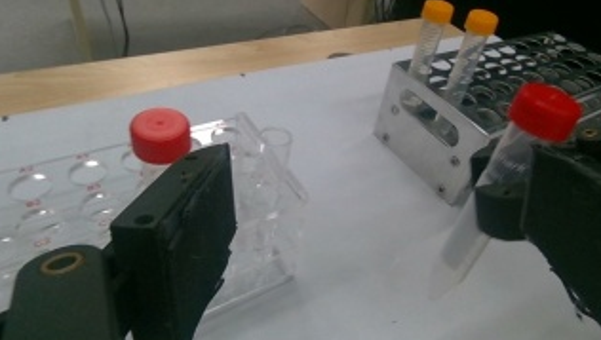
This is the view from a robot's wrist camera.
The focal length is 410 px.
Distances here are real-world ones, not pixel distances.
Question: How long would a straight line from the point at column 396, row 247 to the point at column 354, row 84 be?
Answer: 21.2 cm

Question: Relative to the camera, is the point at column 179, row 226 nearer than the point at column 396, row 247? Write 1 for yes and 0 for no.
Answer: 1

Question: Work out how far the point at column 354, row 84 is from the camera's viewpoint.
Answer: 43.8 cm

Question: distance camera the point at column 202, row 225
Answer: 8.0 cm

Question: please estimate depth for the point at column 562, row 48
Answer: 39.7 cm

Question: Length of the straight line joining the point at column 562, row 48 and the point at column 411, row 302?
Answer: 32.0 cm

